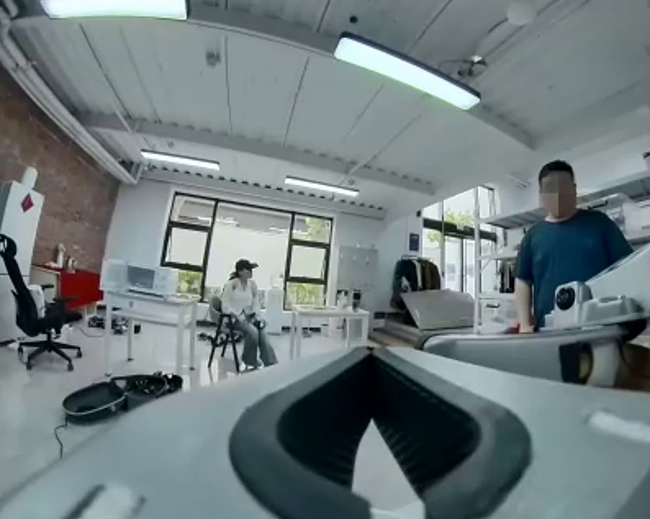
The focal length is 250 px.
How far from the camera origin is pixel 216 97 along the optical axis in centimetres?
231.1

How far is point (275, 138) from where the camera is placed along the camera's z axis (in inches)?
121.54

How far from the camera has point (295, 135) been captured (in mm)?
2965

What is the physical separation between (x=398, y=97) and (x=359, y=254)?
10.944 feet

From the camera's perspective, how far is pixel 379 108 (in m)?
2.22

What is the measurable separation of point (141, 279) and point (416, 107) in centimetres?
310.5

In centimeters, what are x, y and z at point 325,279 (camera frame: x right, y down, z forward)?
(-0.5, 44.0, 555.1)

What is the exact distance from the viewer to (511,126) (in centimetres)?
195.7

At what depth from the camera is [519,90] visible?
1.49m

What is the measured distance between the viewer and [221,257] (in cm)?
506.9

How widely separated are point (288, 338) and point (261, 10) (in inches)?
179.24

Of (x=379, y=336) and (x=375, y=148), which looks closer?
(x=375, y=148)

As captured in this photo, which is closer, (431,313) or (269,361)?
(269,361)

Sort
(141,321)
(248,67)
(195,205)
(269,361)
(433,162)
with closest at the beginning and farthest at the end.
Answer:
(248,67) → (269,361) → (433,162) → (141,321) → (195,205)

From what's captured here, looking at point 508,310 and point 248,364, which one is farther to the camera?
point 248,364

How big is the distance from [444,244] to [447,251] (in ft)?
0.65

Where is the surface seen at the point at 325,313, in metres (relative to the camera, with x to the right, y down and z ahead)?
(-0.006, 0.564, 2.592)

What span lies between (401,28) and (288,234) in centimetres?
447.1

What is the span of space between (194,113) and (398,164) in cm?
289.8

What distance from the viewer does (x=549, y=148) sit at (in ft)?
6.22

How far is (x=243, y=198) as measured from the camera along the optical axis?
202.37 inches

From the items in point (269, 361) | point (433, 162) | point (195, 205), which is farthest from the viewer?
point (195, 205)

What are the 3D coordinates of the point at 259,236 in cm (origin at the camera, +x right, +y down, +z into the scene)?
(-140.0, -47.0, 526.4)
